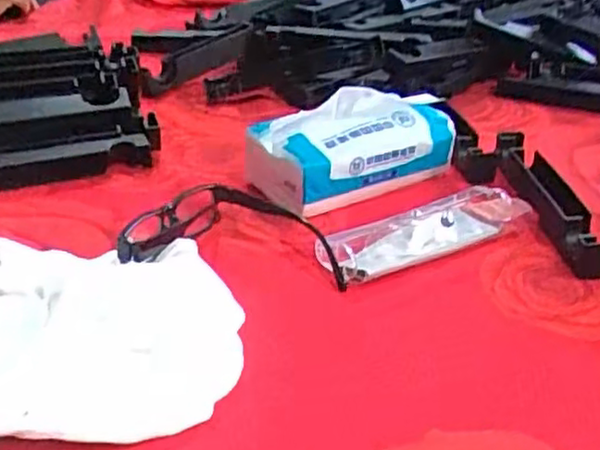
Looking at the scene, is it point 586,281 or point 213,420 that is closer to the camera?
point 213,420

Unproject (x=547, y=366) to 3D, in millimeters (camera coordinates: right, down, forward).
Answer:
(142, 81, 399)

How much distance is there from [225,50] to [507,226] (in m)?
0.433

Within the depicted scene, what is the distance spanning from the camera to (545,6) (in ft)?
3.148

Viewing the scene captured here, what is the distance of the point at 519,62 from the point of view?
78.3 cm

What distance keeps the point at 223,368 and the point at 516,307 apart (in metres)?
0.190

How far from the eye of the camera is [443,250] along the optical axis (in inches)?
19.51

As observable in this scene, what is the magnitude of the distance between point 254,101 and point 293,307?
1.138 ft

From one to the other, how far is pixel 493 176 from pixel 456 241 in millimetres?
118

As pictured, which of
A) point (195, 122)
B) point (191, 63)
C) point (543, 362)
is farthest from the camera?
point (191, 63)

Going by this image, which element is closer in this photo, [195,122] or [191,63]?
[195,122]

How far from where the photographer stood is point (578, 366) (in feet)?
1.310

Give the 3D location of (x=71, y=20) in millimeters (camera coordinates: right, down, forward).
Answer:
(-338, -303, 1055)

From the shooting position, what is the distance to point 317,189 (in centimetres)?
53.9

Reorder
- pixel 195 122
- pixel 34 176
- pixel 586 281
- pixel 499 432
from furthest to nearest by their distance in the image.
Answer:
pixel 195 122 → pixel 34 176 → pixel 586 281 → pixel 499 432

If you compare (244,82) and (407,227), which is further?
(244,82)

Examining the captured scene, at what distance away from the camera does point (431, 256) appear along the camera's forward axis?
494 mm

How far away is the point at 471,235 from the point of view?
1.696 feet

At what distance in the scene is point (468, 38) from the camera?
30.79 inches

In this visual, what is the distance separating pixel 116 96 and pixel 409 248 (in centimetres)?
32.7

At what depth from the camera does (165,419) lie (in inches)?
14.23

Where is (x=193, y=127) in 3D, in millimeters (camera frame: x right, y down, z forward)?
(-107, -98, 708)

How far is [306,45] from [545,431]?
55.6cm
